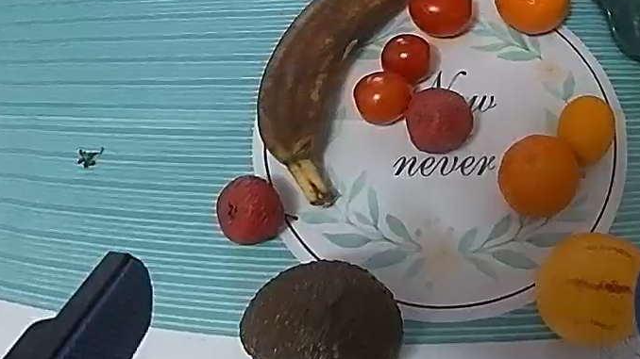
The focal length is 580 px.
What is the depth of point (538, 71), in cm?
32.7
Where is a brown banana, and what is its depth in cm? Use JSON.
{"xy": [329, 60], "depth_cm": 30.5}
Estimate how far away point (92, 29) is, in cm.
35.3
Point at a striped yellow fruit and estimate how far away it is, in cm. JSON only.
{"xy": [588, 285], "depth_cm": 21.8}
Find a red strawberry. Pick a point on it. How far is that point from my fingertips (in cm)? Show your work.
Where the fingertips would meet: pixel (385, 246), depth ≈ 13.1 cm
Red strawberry: pixel (250, 209), depth ≈ 26.2 cm
Ahead = object depth - fingertip depth = 26.2 - 13.1 = 13.1 cm
Right of the fingertips ≈ -6.3 cm
Down from the fingertips ≈ 1.9 cm
Straight-line distance = √(ahead² + right² + down²) = √(13.1² + (-6.3)² + 1.9²) = 14.7 cm
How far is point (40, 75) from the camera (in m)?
0.335
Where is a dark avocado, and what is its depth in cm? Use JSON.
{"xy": [320, 329], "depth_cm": 20.3}
